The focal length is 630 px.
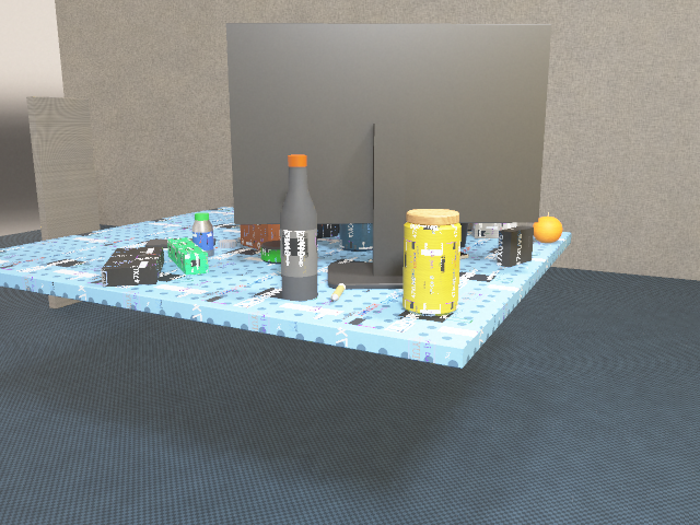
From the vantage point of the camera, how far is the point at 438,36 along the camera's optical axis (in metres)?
1.070

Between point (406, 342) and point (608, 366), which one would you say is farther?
point (608, 366)

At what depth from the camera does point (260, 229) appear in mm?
1394

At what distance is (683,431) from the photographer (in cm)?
195.4

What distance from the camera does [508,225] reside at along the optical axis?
1.545 m

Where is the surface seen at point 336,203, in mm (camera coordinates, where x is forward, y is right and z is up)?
(1127, -25, 105)

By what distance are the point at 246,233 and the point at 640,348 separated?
1.970m

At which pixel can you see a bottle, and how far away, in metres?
(299, 235), 0.987 metres

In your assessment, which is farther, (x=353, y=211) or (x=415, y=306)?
(x=353, y=211)

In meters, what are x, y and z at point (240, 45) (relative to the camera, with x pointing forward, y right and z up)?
(1.063, -0.187, 0.369)

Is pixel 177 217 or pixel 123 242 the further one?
pixel 177 217

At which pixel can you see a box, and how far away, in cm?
(515, 246), 124.7 cm

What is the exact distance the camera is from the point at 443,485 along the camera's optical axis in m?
1.667

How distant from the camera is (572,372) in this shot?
241.6cm

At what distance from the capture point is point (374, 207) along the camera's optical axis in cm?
110.4

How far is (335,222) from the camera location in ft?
3.723

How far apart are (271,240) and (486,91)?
561 mm

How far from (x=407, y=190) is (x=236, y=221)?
1.026 feet

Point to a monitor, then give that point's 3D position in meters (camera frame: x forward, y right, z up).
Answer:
[388, 126], at (1.075, 0.067, 0.234)

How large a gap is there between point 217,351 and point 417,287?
186.9cm
